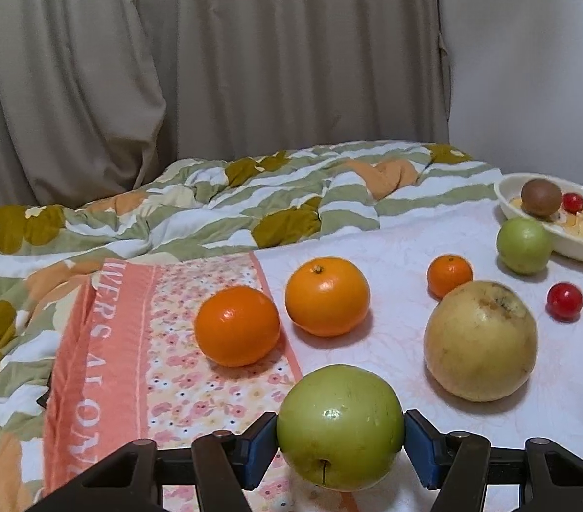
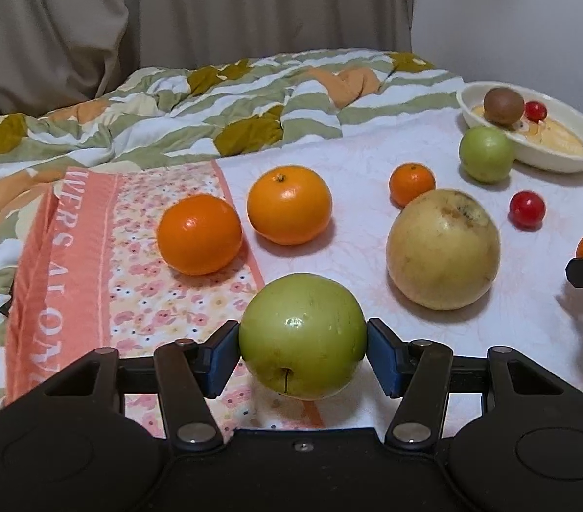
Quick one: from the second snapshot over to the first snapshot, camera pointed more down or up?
up
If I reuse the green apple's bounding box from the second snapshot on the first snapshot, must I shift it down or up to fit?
down
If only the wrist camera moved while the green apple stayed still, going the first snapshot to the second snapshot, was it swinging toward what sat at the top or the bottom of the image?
the bottom
